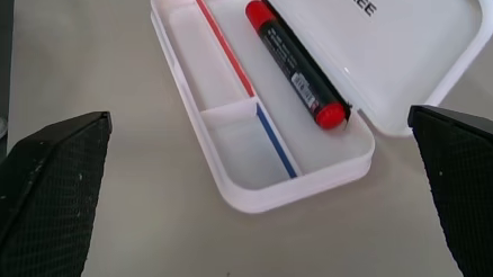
Set the gripper width for the red marker near (316, 96): how wide is it (centimetres)? Round it.
Answer:
roughly 2 cm
What's the camera depth reading for the red marker near (316, 96) (centimetres)? Round it.
Answer:
roughly 26 cm
